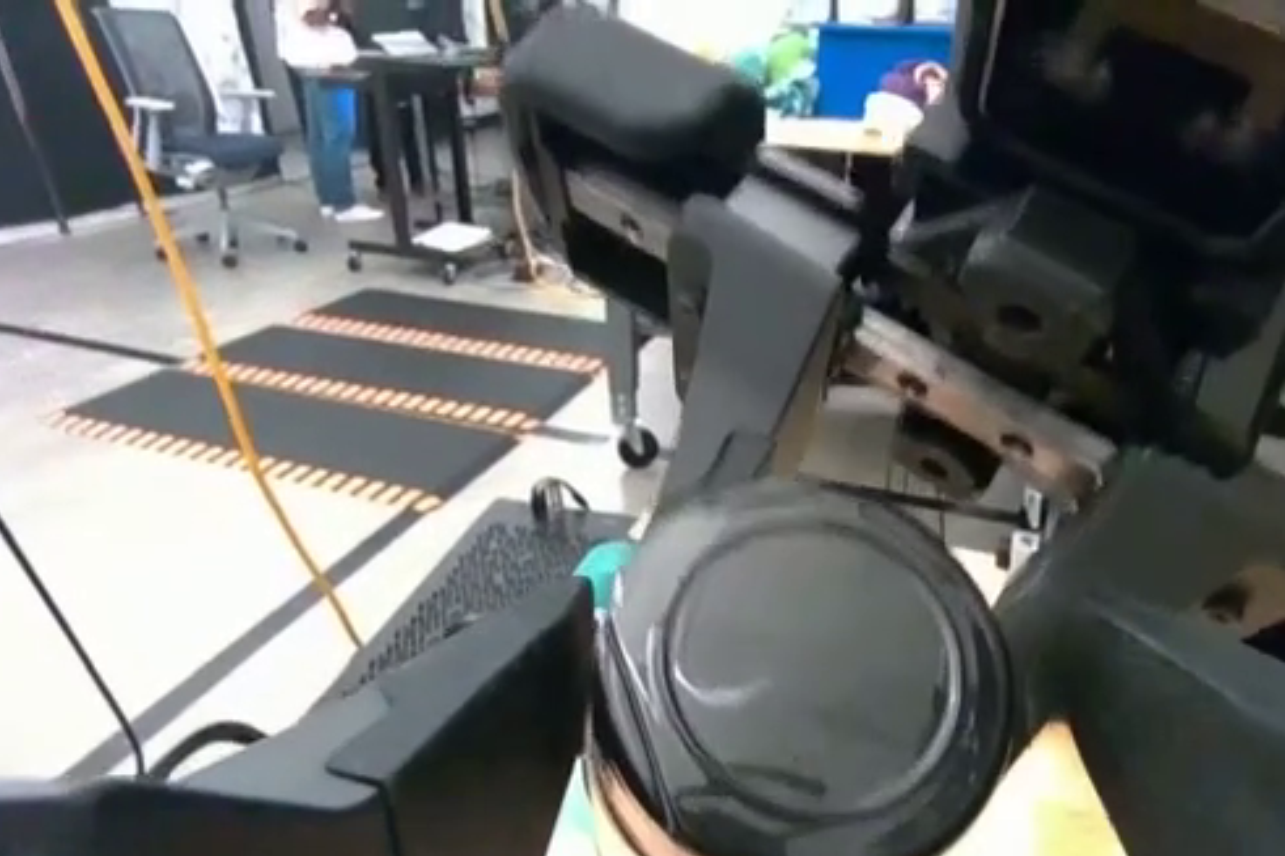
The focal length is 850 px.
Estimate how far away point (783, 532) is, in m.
0.094
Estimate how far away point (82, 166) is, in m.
4.584
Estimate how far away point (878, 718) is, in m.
0.085
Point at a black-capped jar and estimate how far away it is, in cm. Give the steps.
Location: (796, 755)
Opposite edges: (592, 710), (1008, 710)
Apparent size = 1008 - 592 = 416 px
Real size ≈ 4.3 cm
Depth = focal length × real size / apparent size = 850 × 4.3 / 416 = 8.8 cm
